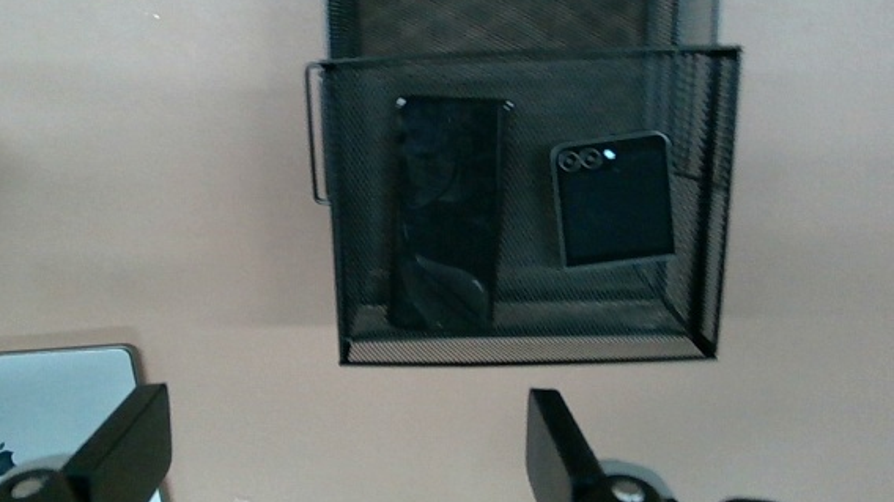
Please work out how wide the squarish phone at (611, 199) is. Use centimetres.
6.9 cm
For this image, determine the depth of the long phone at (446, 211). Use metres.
0.391 m
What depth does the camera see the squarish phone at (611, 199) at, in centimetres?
38.0 cm
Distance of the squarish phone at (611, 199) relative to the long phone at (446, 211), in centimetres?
10.3 cm
